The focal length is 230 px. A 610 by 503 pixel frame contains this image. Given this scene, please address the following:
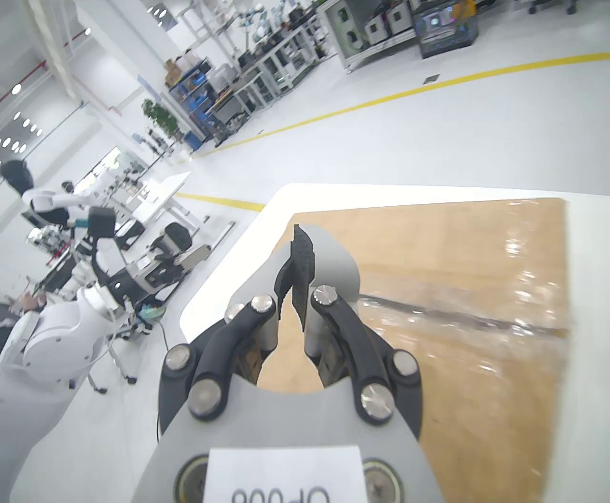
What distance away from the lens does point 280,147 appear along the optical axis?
9.442ft

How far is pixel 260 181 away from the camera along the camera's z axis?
8.513 ft

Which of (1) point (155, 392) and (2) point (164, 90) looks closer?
(1) point (155, 392)

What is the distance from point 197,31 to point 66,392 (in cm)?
694.7

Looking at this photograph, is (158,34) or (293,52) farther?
(158,34)

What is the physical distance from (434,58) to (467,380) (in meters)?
2.97

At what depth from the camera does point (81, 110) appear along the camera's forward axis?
18.815 ft

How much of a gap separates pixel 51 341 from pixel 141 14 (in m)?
7.71

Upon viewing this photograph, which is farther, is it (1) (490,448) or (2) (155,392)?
(2) (155,392)

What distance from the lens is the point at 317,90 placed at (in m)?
3.49

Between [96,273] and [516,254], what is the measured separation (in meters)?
0.48

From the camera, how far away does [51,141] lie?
5.44 metres

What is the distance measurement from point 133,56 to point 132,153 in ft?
7.80

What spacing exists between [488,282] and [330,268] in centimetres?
14.7

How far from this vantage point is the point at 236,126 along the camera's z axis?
16.675 feet

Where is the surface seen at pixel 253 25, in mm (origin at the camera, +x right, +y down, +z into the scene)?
(-829, -4476, 4390)

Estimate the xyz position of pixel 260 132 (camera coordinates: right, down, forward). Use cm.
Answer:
(-57.4, -189.8, 382.0)

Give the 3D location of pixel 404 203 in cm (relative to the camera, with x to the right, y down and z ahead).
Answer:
(22.7, -8.6, 46.7)

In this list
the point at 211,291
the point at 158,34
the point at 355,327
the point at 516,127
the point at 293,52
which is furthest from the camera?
the point at 158,34

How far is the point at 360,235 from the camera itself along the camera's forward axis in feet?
0.88

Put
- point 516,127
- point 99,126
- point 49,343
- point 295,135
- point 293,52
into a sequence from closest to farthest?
point 49,343
point 516,127
point 295,135
point 293,52
point 99,126

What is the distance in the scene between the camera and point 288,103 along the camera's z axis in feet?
13.14

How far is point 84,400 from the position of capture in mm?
1948
